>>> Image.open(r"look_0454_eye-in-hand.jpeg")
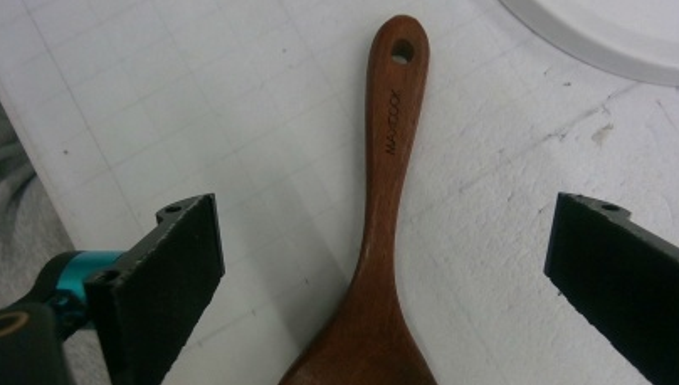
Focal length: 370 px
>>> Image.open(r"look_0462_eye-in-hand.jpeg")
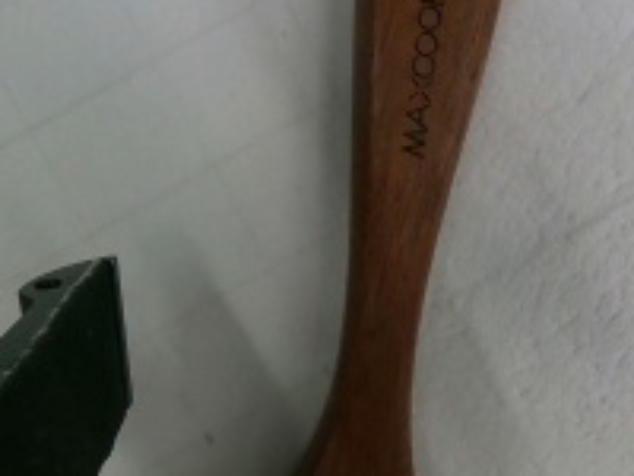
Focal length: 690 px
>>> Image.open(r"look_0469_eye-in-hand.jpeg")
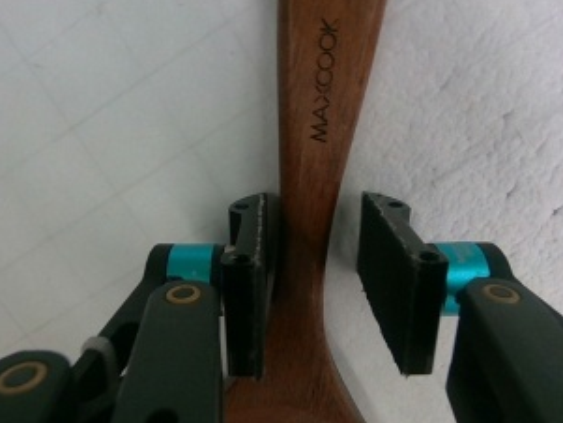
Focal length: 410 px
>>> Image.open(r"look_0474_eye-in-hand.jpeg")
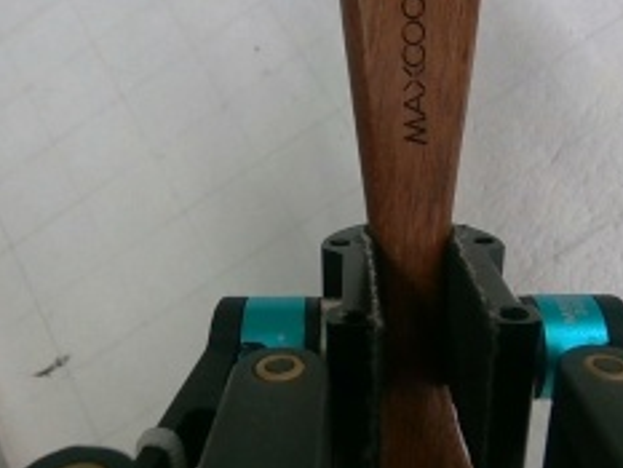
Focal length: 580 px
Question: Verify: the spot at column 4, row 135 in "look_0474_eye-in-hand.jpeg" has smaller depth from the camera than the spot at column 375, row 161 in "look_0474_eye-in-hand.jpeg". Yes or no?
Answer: no

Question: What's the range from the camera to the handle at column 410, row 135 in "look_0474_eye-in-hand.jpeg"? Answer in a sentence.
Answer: I'd estimate 9 cm.

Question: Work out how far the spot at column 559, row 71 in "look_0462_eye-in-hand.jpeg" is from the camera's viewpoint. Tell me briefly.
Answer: Around 12 cm.

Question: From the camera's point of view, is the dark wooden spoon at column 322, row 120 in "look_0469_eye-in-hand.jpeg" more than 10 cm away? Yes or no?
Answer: no

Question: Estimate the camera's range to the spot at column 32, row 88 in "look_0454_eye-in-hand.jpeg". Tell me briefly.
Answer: 15 cm from the camera.

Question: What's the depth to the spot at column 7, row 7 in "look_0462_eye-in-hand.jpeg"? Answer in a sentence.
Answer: The spot at column 7, row 7 in "look_0462_eye-in-hand.jpeg" sits about 11 cm away.

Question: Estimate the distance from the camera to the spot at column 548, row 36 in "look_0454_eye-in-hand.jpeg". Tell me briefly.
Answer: Maybe 15 cm.

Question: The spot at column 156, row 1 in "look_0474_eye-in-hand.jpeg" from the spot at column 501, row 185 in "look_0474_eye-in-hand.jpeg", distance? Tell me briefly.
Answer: Close to 11 cm.

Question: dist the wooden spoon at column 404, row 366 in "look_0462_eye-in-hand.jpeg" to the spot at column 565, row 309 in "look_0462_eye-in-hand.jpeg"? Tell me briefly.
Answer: Looks like 4 cm.

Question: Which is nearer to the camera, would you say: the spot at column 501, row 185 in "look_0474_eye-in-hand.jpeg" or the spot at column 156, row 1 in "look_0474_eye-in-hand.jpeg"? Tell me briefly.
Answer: Closer: the spot at column 501, row 185 in "look_0474_eye-in-hand.jpeg"

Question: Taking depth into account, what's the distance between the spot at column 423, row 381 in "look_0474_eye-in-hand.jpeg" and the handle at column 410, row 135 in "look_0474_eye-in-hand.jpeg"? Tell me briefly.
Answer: Roughly 4 cm in a straight line.

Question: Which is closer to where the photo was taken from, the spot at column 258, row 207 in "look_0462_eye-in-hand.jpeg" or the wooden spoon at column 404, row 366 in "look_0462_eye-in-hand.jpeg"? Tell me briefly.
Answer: The wooden spoon at column 404, row 366 in "look_0462_eye-in-hand.jpeg", I think.

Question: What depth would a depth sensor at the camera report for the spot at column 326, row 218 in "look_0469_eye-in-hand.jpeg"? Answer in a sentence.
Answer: The depth is 9 cm.

